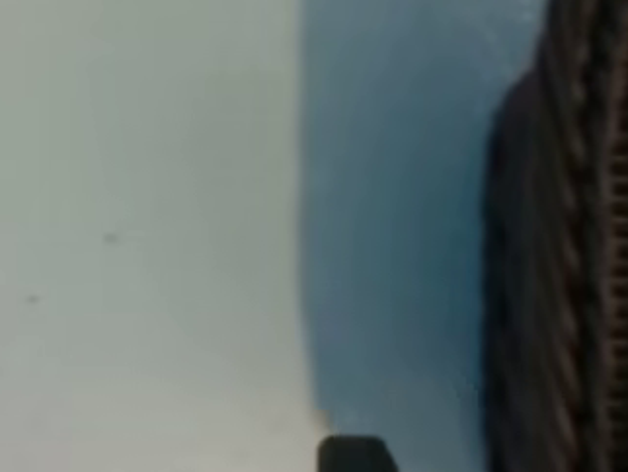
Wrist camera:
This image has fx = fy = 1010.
Input: is pixel (431, 170) nearer to camera compared to pixel (623, 16)
(A) Yes (B) No
Output: B
Input: Distance of pixel (476, 73) from the lens?
(A) 0.54 m (B) 0.27 m
Output: B
Input: I'd like the distance from the camera to pixel (236, 254).
(A) 0.15 m (B) 0.25 m (C) 0.42 m (D) 0.09 m
Output: B
Input: the depth at pixel (96, 164)?
(A) 0.24 m (B) 0.14 m
Output: A
Input: Check whether the distance from the camera to pixel (188, 47) is below 0.1 m.
(A) No (B) Yes
Output: A
Input: What distance separates pixel (178, 268) from the camera?
(A) 0.25 m (B) 0.45 m
Output: A
Input: I want to know how far pixel (476, 73) is from pixel (178, 268).
(A) 0.14 m (B) 0.09 m (C) 0.06 m
Output: B
